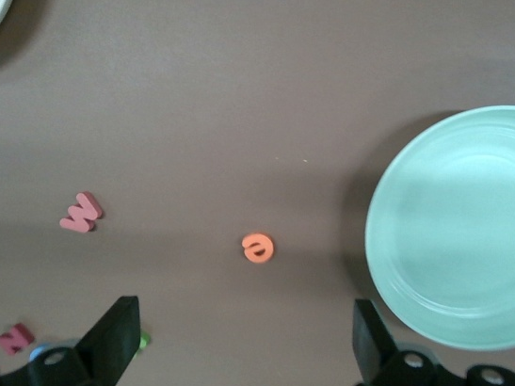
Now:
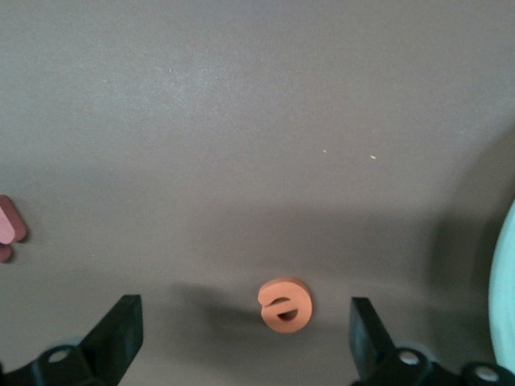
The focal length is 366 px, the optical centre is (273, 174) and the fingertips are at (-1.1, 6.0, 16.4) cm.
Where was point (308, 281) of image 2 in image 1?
[271, 232]
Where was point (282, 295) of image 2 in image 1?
[256, 241]
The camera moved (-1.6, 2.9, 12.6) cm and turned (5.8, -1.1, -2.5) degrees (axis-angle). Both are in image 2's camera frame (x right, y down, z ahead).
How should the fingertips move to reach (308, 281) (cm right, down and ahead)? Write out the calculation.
Same point in image 1: (271, 232)
Lens distortion: small
Corrected for the turn = (271, 232) rotated by (-5.8, 1.1, 2.5) degrees = (275, 271)
Parallax in x = 275 - 308 = -33 px
Pixels from centre = 275 - 273 = 2 px
Depth = (focal length * move right - pixels from centre * move ahead) / parallax = (366 * (-1.6) - 2 * 12.6) / (-33) = (-585.6 - 25.2) / (-33) = -610.8 / (-33) = 18.5 cm
Right of the camera = (x - centre x) * depth / focal length = (308 - 273) * 18.5 / 366 = 1.8 cm
Down from the camera = (y - centre y) * depth / focal length = (281 - 174) * 18.5 / 366 = 5.4 cm
Offset = (right, down, depth) - fingertips = (1.8, 5.4, 18.5) - (-1.1, 6.0, 16.4) = (2.9, -0.6, 2.1) cm
Between the fingers? no
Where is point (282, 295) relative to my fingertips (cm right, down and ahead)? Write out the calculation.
Same point in image 1: (256, 241)
Lens distortion: small
Corrected for the turn = (256, 241) rotated by (-5.8, 1.1, 2.5) degrees = (259, 279)
Parallax in x = 259 - 282 = -23 px
Pixels from centre = 259 - 273 = -14 px
Depth = (focal length * move right - pixels from centre * move ahead) / parallax = (366 * (-1.6) - (-14) * 12.6) / (-23) = (-585.6 - (-176.4)) / (-23) = -409.2 / (-23) = 17.8 cm
Right of the camera = (x - centre x) * depth / focal length = (282 - 273) * 17.8 / 366 = 0.4 cm
Down from the camera = (y - centre y) * depth / focal length = (295 - 174) * 17.8 / 366 = 5.9 cm
Offset = (right, down, depth) - fingertips = (0.4, 5.9, 17.8) - (-1.1, 6.0, 16.4) = (1.5, -0.1, 1.4) cm
Between the fingers? maybe
